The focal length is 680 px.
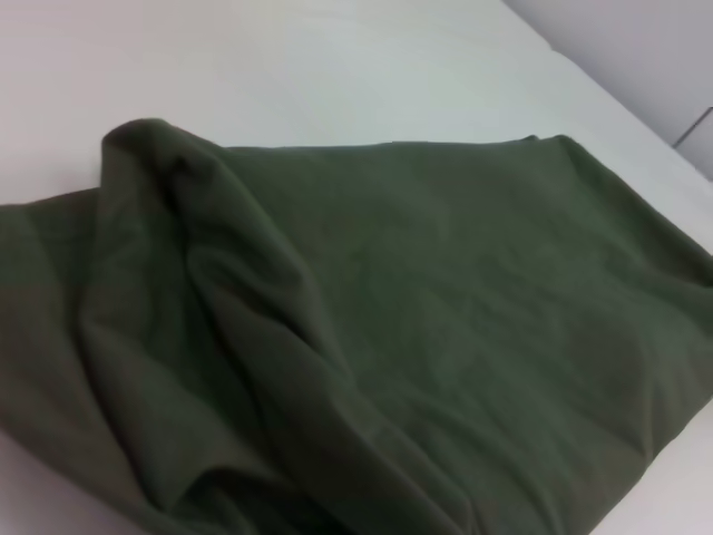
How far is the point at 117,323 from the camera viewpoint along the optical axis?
230 millimetres

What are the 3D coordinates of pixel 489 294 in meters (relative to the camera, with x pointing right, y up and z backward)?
(0.072, -0.012, -0.350)

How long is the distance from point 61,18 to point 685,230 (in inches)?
22.20

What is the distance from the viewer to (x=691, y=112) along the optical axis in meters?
0.880

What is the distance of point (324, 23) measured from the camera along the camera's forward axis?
21.95 inches

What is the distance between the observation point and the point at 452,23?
0.760m

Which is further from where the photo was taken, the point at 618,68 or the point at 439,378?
the point at 618,68

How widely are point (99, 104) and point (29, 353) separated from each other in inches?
6.31

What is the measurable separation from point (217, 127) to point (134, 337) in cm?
16.9

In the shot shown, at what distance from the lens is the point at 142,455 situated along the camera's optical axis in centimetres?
20.6

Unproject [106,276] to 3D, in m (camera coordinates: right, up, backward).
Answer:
(-0.085, -0.002, -0.240)

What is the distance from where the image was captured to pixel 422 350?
295 millimetres

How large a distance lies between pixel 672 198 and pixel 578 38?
0.352 meters

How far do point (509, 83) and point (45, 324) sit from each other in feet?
1.945

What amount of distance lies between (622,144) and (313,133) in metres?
0.476

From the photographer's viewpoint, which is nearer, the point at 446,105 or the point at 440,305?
the point at 440,305

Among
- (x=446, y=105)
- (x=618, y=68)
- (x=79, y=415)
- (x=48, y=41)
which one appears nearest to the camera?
(x=79, y=415)

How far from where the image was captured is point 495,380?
30.5 cm

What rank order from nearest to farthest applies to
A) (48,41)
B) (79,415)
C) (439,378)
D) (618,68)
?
(79,415) < (439,378) < (48,41) < (618,68)

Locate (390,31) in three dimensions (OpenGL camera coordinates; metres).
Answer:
(0.038, 0.222, -0.629)

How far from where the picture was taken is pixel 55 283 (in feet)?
0.769

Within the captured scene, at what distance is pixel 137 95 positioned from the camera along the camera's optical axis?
0.350 m

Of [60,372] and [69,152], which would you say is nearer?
[60,372]
